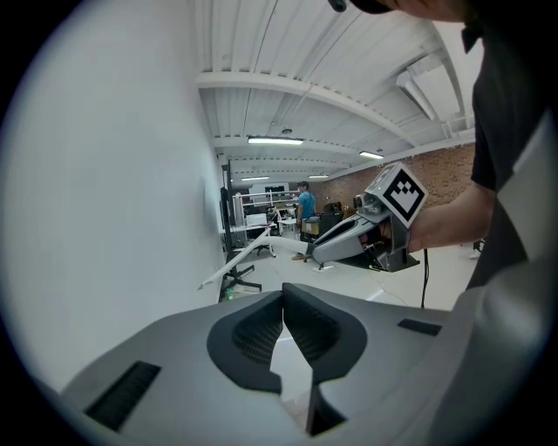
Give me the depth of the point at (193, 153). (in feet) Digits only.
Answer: 3.8
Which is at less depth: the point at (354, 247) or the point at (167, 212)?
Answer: point at (354, 247)
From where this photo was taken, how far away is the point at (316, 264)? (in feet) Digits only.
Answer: 7.8
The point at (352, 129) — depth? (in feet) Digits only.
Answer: 9.1
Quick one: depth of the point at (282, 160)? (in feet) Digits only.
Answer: 15.7
